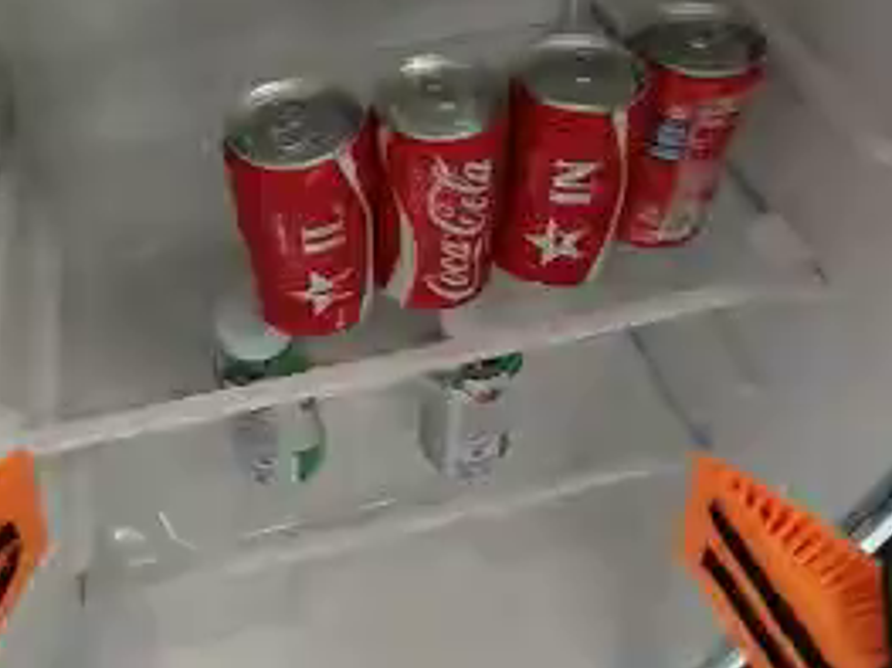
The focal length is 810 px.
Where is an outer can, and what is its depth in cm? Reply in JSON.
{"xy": [578, 83], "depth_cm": 31.8}
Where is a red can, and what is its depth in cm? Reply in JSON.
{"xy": [300, 150], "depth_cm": 29.9}
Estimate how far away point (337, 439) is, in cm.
50.8
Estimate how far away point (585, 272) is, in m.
0.374
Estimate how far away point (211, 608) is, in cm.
65.3
